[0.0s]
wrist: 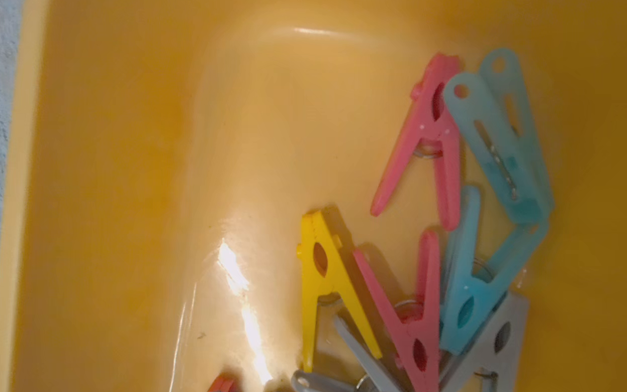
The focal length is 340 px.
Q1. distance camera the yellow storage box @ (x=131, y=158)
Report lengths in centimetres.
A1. Around 10.4 centimetres

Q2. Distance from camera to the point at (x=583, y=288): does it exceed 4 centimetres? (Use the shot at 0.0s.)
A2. Yes

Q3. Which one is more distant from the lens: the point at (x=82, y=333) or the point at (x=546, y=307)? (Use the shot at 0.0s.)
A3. The point at (x=546, y=307)

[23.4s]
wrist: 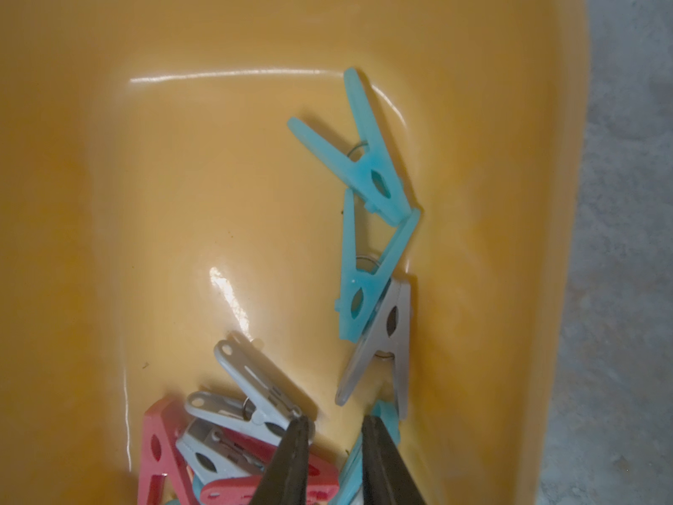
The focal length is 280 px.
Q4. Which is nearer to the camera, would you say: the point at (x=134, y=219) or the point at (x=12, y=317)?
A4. The point at (x=12, y=317)

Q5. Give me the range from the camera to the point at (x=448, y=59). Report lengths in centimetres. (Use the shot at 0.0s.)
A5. Around 12.2 centimetres

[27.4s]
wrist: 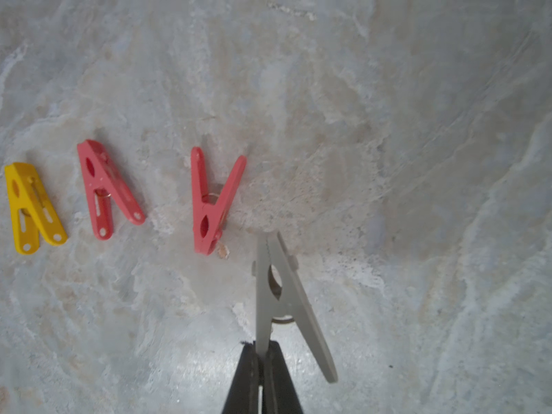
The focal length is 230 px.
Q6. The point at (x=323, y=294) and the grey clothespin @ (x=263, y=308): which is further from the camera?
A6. The point at (x=323, y=294)

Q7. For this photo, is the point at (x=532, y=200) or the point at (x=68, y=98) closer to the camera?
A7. The point at (x=532, y=200)

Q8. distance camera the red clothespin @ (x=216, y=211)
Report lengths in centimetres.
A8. Around 12.6 centimetres

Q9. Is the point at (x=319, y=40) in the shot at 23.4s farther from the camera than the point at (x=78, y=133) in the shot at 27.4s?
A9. No

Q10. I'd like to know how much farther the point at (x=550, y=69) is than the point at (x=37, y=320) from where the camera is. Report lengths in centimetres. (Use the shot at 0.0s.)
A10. Around 4.0 centimetres

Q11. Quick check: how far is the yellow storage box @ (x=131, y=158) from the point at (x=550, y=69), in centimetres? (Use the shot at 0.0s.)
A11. Around 14.0 centimetres

